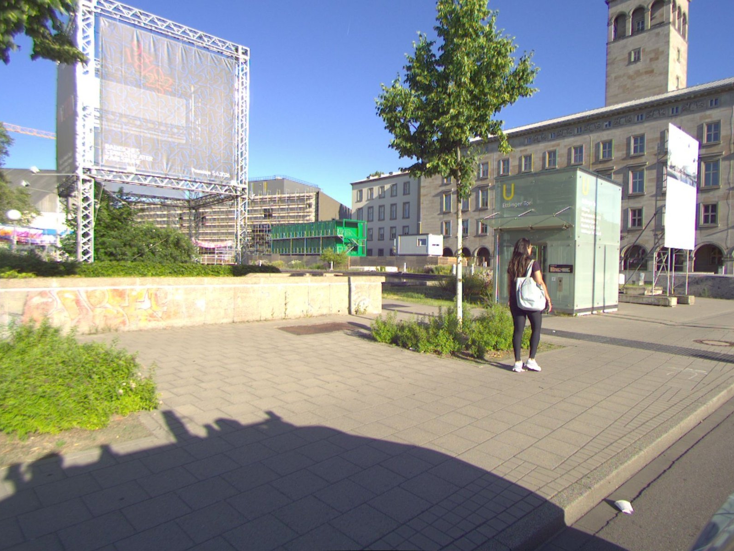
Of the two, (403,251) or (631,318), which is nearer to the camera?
(631,318)

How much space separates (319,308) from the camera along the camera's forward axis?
10.9 m

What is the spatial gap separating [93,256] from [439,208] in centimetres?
6548

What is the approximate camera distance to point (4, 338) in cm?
457

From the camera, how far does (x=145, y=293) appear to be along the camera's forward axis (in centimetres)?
843

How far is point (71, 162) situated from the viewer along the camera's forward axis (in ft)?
47.5

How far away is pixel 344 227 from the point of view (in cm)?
7456

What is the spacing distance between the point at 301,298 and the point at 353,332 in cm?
236

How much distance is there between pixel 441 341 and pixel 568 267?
7808 mm

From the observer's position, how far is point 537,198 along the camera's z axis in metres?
14.0

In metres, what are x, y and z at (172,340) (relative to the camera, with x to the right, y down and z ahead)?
(-3.05, 0.98, 7.23)

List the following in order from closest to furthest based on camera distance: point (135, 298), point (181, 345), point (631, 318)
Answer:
point (181, 345), point (135, 298), point (631, 318)

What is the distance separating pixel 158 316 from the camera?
8.60 metres

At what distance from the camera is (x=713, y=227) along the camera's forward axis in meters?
46.8

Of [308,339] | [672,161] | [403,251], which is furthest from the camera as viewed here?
[403,251]

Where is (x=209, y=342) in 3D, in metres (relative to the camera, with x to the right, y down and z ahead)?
(-2.46, 1.01, 7.23)

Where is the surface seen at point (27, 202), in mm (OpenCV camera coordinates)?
(-46932, -9673, 64090)

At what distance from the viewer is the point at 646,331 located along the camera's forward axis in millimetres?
9918

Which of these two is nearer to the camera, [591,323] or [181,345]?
[181,345]

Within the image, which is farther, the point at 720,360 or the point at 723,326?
the point at 723,326

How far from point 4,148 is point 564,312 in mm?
79122

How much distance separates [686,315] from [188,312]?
1418 cm

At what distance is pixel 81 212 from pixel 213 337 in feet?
28.3
